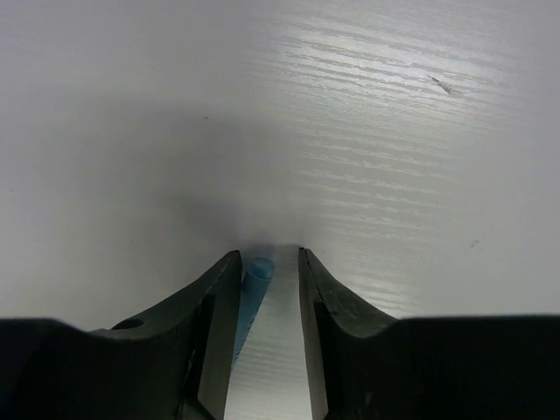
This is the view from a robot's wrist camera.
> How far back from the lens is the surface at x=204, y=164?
137 millimetres
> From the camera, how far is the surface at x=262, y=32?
125 millimetres
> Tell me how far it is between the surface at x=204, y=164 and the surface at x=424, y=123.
89 millimetres
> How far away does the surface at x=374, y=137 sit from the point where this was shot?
137 millimetres
